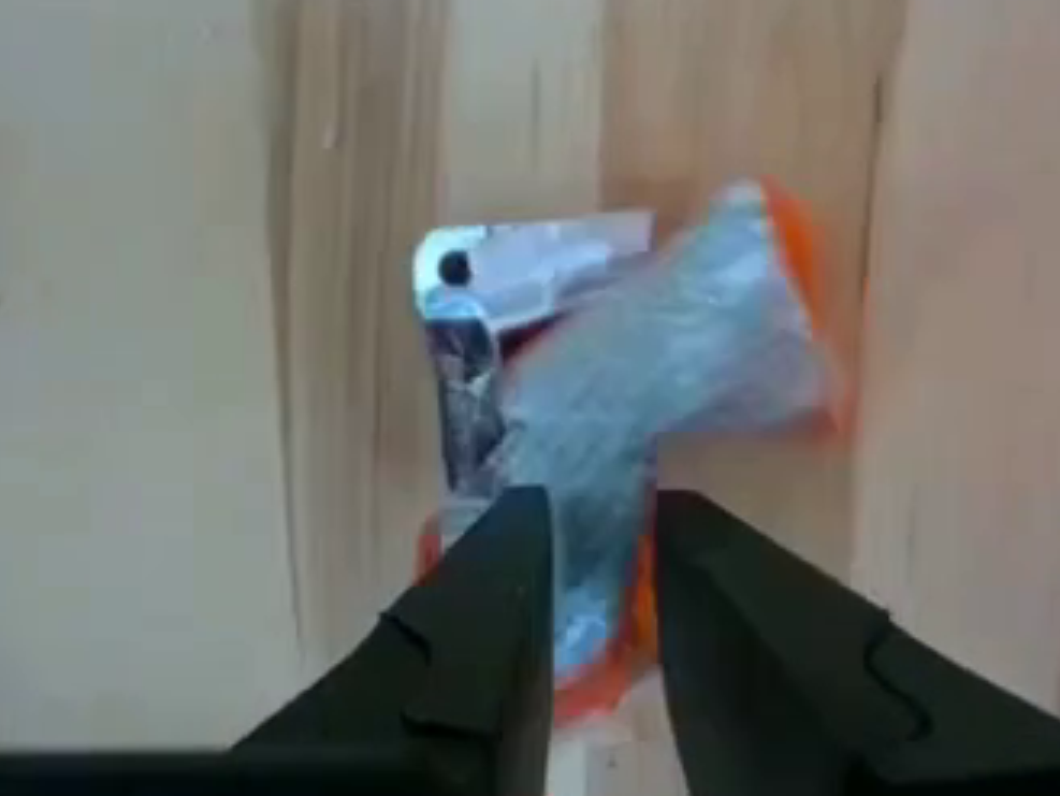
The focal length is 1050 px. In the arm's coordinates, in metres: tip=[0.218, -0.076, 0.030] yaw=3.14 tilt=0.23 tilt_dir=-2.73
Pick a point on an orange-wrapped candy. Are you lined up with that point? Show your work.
Orange-wrapped candy: pixel (649, 375)
Spot straight below the gripper: (587, 505)
Error right in the picture ≈ 0.008 m
Error up in the picture ≈ 0.013 m
Picture right, in the arm's axes = (cos(yaw), sin(yaw)) = (cos(3.14), sin(3.14)) = (-1.000, 0.002)
Picture up, in the arm's axes = (-sin(yaw), cos(yaw)) = (-0.002, -1.000)
Move = error right · picture right + error up · picture up = 0.008 · (-1.000, 0.002) + 0.013 · (-0.002, -1.000) = (-0.008, -0.013) m
Target = tip + move = (0.218, -0.076) + (-0.008, -0.013) = (0.210, -0.089) m
Distance to move = √((-0.008)² + (-0.013)²) = 0.015 m
Lined up (within 0.02 m)? 0.015 < 0.02, so yes
